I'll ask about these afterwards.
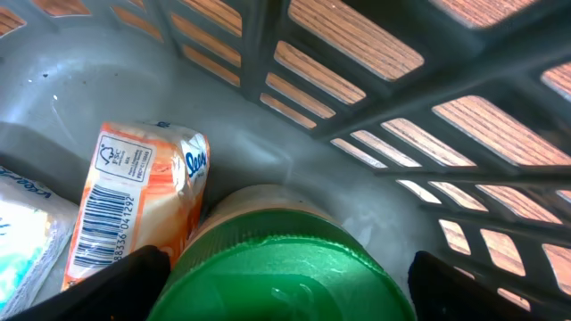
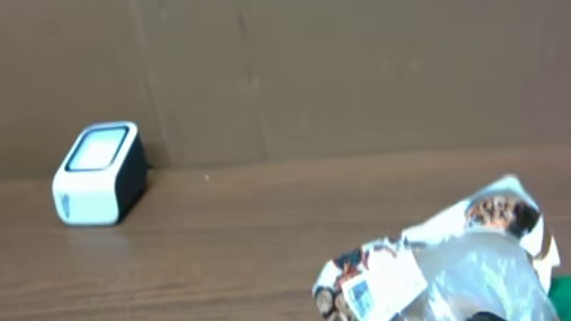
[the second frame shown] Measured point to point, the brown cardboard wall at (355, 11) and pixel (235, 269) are 0.324 meters apart.
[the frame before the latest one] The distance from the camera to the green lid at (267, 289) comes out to 0.060 meters.
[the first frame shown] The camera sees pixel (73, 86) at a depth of 0.132 meters.
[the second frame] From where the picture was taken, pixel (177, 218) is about 0.564 meters away.
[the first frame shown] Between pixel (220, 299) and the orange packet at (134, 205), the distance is 0.046 meters.
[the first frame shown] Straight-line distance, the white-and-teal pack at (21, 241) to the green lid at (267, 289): 0.108 meters.
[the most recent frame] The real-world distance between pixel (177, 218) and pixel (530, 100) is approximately 0.428 meters.
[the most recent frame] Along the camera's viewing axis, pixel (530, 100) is 0.586 meters out.
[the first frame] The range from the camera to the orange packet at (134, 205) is 0.088 meters.
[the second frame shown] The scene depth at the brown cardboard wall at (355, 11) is 0.571 meters.
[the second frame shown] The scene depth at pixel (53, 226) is 0.594 meters.
